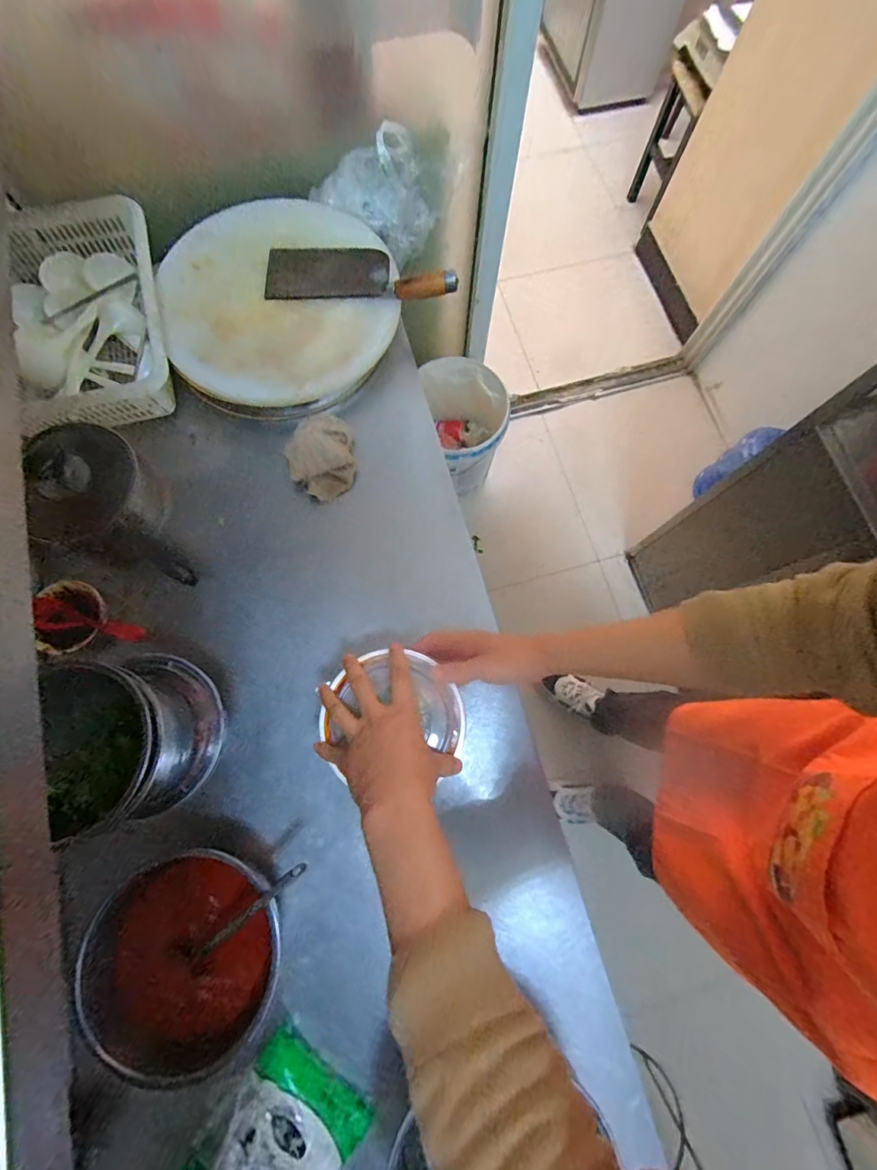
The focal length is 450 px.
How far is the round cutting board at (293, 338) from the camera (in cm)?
68.6
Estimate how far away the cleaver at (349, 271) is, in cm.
69.0
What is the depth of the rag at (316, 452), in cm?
64.6
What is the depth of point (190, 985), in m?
0.45
